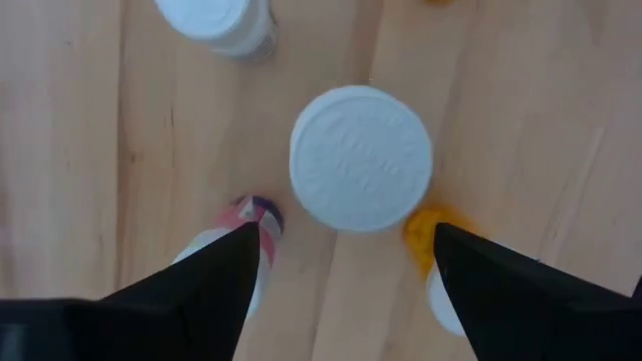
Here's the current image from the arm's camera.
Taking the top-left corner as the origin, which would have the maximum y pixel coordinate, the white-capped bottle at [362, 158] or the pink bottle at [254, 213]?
the pink bottle
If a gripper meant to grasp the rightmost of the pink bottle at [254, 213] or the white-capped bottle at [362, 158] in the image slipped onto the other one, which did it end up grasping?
the pink bottle
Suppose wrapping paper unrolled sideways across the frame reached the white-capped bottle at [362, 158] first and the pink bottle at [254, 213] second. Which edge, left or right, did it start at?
right
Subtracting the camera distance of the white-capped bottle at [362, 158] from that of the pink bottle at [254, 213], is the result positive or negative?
positive
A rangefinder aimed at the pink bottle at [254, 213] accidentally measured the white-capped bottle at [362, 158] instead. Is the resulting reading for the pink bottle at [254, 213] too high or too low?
too low
